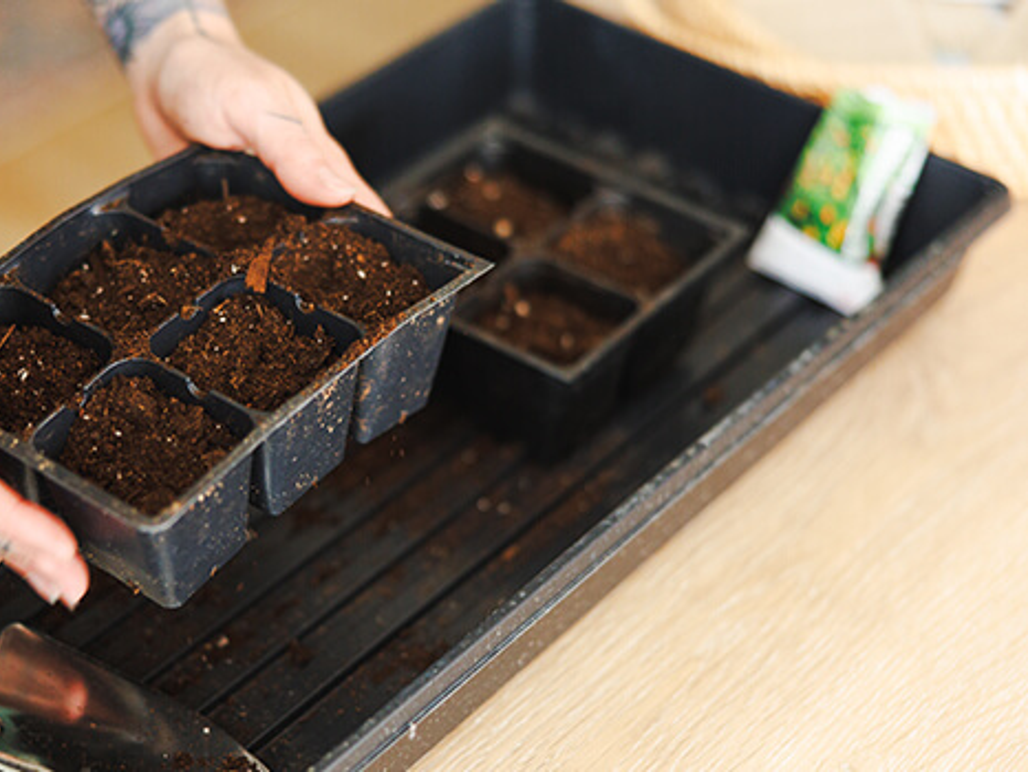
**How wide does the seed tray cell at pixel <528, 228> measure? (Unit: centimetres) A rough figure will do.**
14 cm

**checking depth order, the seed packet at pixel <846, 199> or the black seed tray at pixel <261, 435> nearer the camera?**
the black seed tray

